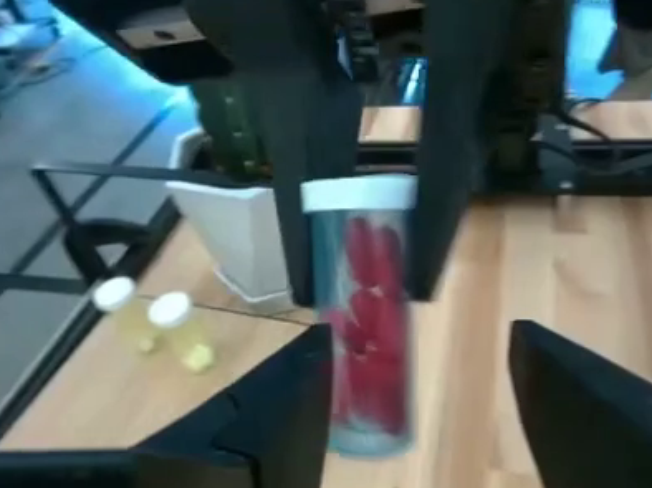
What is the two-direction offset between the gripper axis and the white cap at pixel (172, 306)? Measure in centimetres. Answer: left 14.3, then down 10.0
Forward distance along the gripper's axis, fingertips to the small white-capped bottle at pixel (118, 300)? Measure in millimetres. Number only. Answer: 244
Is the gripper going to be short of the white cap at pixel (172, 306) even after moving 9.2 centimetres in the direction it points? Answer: Yes.
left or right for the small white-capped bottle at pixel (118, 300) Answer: left
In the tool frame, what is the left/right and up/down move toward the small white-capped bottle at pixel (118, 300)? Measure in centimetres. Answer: left 18.8, then down 10.3
